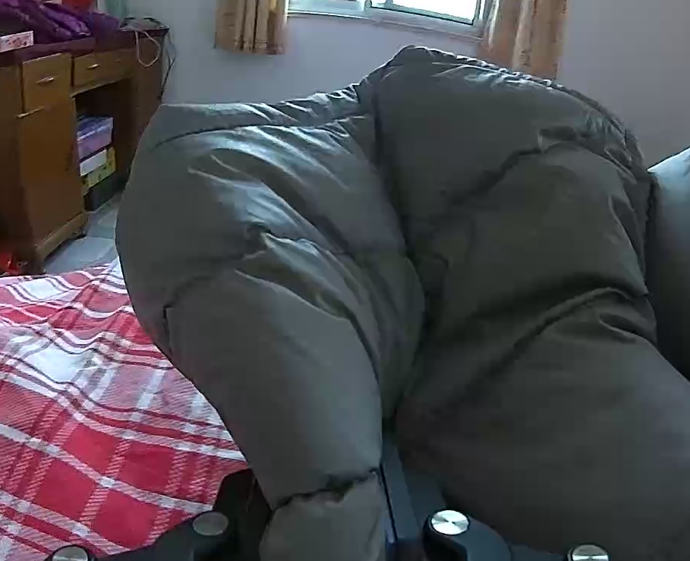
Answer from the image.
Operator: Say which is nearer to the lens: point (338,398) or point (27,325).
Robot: point (338,398)
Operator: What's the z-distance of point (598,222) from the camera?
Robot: 14.1 cm
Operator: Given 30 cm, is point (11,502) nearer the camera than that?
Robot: yes
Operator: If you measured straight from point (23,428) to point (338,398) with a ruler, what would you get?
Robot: 23.3 cm
